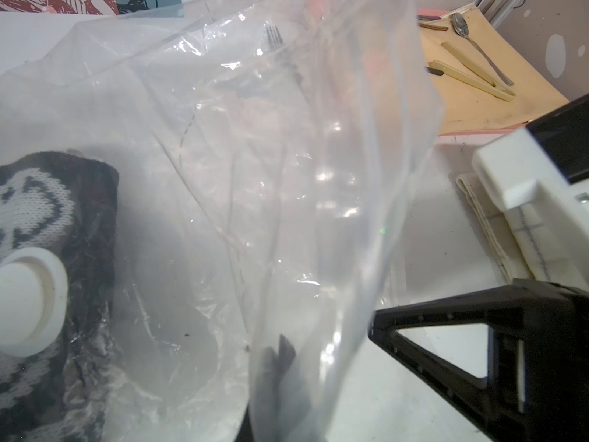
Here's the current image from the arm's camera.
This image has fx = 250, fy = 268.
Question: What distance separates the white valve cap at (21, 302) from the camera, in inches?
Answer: Roughly 5.0 in.

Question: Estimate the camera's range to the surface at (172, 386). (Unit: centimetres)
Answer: Roughly 17.5 cm.

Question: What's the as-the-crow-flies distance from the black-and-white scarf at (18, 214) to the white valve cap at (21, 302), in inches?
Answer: Roughly 2.2 in.

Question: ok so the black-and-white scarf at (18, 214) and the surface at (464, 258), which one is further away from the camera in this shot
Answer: The surface at (464, 258).

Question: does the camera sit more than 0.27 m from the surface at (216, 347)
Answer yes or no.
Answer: No.

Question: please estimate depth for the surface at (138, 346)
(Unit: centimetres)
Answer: Roughly 17.5 cm.

